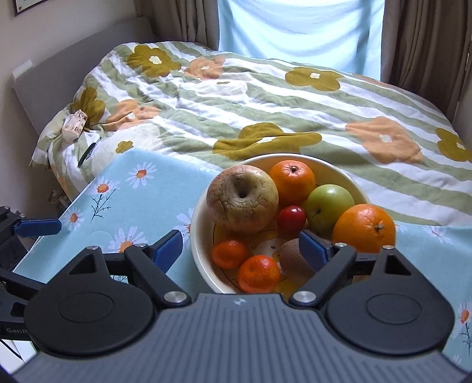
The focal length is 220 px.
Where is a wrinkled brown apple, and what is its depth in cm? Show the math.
Location: (242, 200)
Edge pixels: (208, 188), (277, 210)
Span in pixels = sqrt((277 - 208)**2 + (210 - 188)**2) = 72 px
True span ~ 7.2 cm
Distance from the camera = focal length * true span / span in pixels = 220 * 7.2 / 72 = 22.0 cm
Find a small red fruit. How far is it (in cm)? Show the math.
Location: (291, 221)
Edge pixels: (277, 217), (304, 227)
Span in pixels = sqrt((304 - 277)**2 + (227 - 217)**2) = 29 px
True span ~ 3.0 cm
Distance from the camera = focal length * true span / span in pixels = 220 * 3.0 / 29 = 22.8 cm
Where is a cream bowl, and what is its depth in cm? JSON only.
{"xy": [203, 265], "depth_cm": 19.2}
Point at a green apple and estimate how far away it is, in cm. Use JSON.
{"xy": [329, 208], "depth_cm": 20.5}
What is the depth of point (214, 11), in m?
1.170
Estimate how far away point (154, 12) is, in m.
1.173
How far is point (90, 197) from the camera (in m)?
0.301
